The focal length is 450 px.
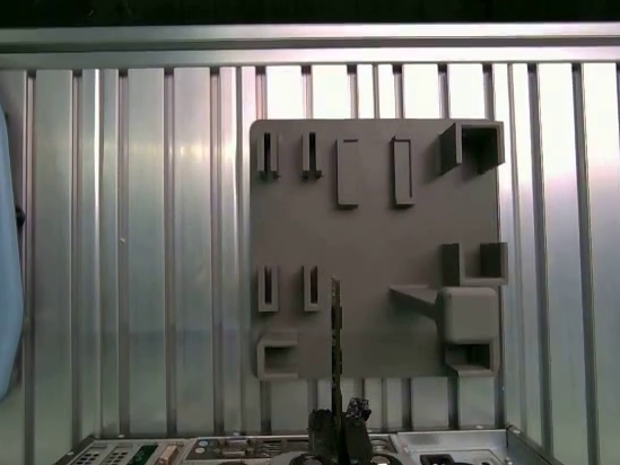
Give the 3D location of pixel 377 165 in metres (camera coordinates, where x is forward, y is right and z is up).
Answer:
(0.378, 0.057, 0.056)

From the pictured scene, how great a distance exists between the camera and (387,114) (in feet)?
1.269

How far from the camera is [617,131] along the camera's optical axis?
1.279 feet

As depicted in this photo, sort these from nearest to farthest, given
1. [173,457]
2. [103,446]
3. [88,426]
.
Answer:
[173,457] → [103,446] → [88,426]

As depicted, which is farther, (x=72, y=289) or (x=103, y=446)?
(x=72, y=289)

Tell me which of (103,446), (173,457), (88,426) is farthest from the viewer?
(88,426)

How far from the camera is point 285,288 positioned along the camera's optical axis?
37.0 cm

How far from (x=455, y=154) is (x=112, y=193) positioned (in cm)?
28.3

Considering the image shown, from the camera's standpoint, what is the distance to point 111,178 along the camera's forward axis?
1.242ft

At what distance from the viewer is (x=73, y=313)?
37.2 cm

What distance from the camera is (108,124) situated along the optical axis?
382 mm

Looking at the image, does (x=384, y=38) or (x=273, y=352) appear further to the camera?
(x=384, y=38)

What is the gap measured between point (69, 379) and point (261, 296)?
0.181m

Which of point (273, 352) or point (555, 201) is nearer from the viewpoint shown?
point (273, 352)

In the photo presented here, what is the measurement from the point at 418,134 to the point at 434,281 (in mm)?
125

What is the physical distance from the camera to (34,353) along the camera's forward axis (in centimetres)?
37.0

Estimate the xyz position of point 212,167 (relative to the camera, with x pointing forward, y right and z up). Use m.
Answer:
(0.381, -0.083, 0.055)

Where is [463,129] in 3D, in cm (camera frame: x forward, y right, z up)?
(34.8, 11.9, 8.0)

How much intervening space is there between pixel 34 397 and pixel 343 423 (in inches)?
13.41

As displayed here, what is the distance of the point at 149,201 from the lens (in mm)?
379

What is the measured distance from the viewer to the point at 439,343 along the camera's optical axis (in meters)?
0.371

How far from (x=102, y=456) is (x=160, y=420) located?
0.179ft

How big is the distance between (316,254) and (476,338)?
16.6 centimetres
